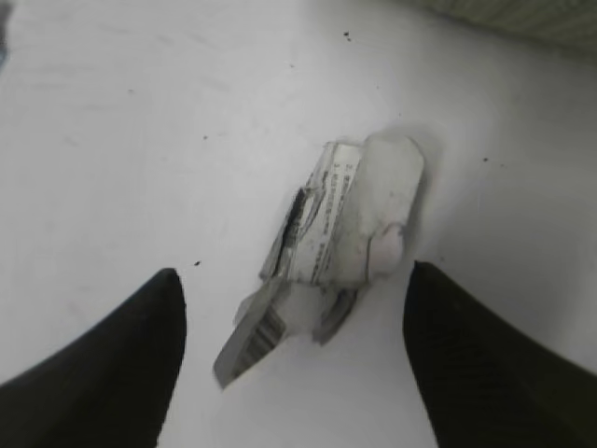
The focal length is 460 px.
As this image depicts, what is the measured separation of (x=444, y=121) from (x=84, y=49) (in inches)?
5.70

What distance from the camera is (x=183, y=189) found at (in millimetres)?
186

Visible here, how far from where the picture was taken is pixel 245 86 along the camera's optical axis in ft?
0.58

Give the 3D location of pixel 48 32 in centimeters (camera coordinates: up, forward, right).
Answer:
(7.1, 18.8, -10.2)

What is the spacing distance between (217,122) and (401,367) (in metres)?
0.12

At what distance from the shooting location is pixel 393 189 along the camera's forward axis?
170 millimetres

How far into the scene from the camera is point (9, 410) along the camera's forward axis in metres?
0.06

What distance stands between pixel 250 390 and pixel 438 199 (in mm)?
109

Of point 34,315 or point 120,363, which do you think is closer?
point 120,363

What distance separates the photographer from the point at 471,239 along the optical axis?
17.1 cm

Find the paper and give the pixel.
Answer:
(341,232)

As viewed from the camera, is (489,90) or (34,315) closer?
(489,90)

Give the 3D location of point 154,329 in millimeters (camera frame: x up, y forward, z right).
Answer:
(-26, 98, -31)

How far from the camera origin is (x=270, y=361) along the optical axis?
0.19 m

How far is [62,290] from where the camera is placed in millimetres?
199

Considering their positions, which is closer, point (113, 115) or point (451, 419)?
point (451, 419)

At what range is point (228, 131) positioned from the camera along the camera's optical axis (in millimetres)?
181

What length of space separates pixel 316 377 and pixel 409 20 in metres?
0.14
